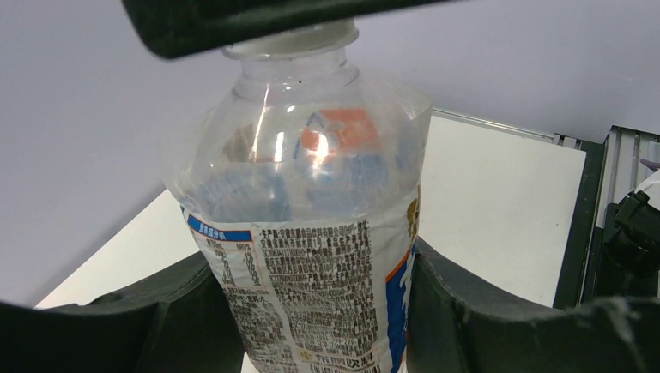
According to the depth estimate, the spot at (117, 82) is 61 cm from the camera.
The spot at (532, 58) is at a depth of 68 cm.
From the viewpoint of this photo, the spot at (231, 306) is 10 cm away.
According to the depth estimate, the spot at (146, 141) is 69 cm from the camera.
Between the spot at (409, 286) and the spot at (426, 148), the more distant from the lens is the spot at (426, 148).
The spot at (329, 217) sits 8 cm from the camera.
